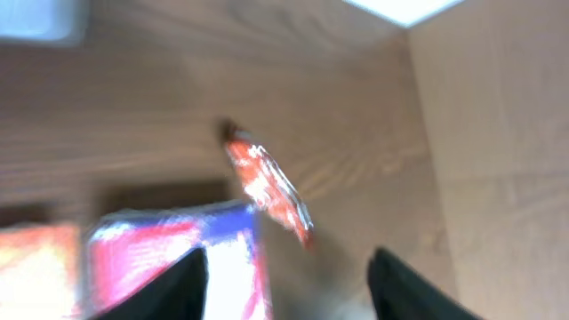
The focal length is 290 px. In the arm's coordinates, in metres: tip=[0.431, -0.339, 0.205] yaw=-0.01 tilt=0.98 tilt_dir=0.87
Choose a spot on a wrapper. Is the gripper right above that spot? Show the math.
Wrapper: at (140, 239)
Where the gripper would land: (135, 244)
Error right in the image ≈ 0.003 m
Error up in the image ≈ 0.004 m
Image right, in the arm's axes = (cos(yaw), sin(yaw)) = (cos(-0.01), sin(-0.01)) = (1.000, -0.010)
Image up, in the arm's axes = (-sin(yaw), cos(yaw)) = (0.010, 1.000)
Move = error right * image right + error up * image up = 0.003 * (1.000, -0.010) + 0.004 * (0.010, 1.000) = (0.003, 0.004) m
Target = tip + move = (0.431, -0.339) + (0.003, 0.004) = (0.434, -0.335) m
Length of the move = sqrt(0.003^2 + 0.004^2) = 0.005 m
Lined up (within 0.02 m)? 0.005 < 0.02, so yes
